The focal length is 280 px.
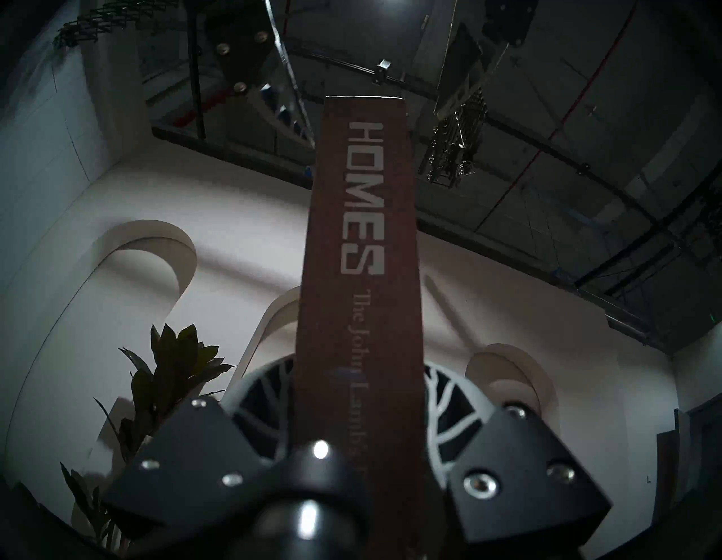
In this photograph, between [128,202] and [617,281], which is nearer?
[128,202]

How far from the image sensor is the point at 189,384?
43.93 inches

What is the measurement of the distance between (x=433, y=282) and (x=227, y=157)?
200.9 centimetres

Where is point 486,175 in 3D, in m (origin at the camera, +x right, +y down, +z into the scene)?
(1.760, -1.443, 3.582)

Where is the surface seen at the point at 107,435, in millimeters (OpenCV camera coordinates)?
(-1189, 733, 1037)

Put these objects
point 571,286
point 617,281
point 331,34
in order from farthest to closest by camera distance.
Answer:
1. point 617,281
2. point 331,34
3. point 571,286

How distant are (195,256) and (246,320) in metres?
0.740

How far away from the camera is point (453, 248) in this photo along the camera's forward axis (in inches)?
90.21

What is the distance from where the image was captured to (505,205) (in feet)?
12.640

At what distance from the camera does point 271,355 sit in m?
1.658

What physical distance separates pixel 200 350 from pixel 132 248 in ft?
4.223

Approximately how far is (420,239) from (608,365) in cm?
198.2

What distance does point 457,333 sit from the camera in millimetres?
1835

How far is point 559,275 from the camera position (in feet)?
7.944

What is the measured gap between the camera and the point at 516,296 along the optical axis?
2173 mm

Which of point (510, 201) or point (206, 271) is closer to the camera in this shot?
point (206, 271)

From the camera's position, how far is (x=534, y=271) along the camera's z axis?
241.6 centimetres

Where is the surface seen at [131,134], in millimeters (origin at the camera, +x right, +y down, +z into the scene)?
(-1836, -1195, 1867)

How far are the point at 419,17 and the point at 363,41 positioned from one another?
622 mm

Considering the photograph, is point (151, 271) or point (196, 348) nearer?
point (196, 348)

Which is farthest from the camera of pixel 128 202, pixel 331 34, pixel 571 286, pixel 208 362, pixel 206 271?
pixel 331 34

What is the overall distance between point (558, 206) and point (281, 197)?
3829mm

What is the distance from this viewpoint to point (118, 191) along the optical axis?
5.790ft
